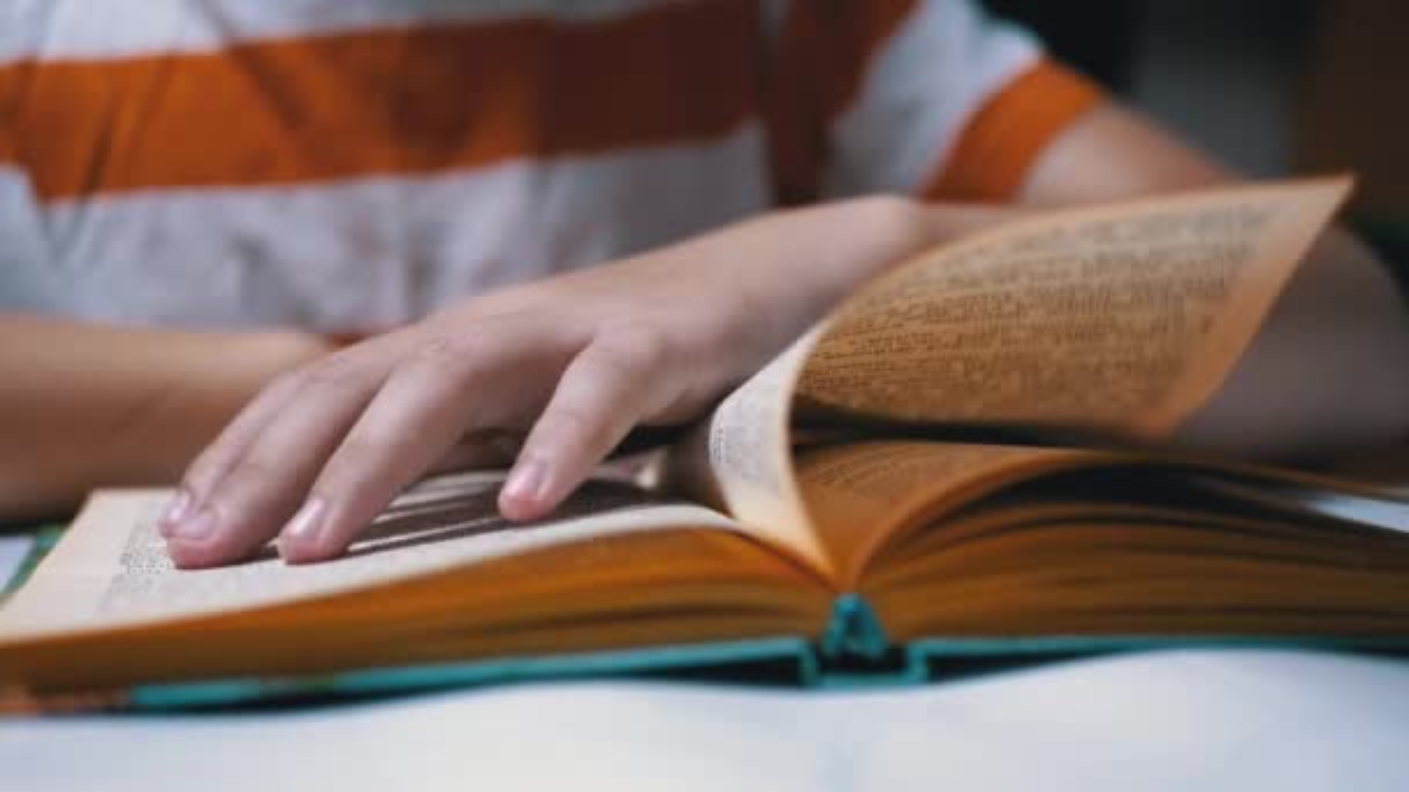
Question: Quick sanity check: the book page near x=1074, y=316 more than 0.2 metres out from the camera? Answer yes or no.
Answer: Yes.

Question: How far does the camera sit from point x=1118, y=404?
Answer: 0.427 metres.

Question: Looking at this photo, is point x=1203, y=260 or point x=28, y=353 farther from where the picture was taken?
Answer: Point x=28, y=353.

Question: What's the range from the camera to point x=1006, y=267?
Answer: 0.389 metres.

